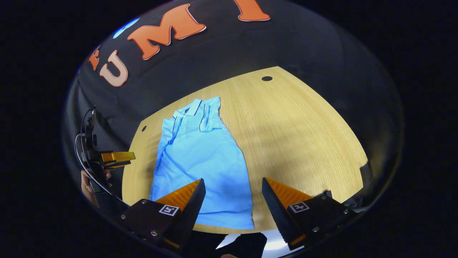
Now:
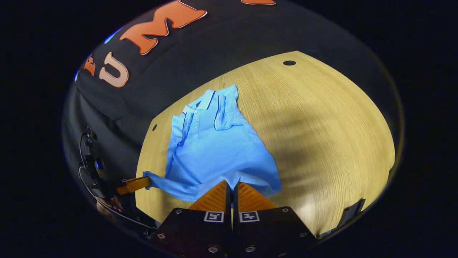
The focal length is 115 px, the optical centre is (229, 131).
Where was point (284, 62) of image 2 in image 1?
[262, 78]
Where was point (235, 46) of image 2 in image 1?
[224, 62]
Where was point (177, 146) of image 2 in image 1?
[167, 144]
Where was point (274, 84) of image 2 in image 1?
[250, 98]
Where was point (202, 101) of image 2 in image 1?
[190, 108]
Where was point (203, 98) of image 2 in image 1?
[191, 105]
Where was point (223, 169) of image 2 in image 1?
[204, 162]
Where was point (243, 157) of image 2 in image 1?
[220, 151]
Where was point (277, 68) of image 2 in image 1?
[255, 84]
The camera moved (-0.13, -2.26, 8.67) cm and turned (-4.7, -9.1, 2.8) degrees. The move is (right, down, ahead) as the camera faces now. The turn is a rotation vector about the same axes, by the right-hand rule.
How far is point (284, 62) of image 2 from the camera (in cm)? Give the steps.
Same point in image 1: (262, 78)
Lens distortion: too large to triangulate
Estimated depth ~ 36.0 cm
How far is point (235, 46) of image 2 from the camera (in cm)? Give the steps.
Same point in image 1: (224, 62)
Lens distortion: too large to triangulate
Estimated depth ~ 37.2 cm
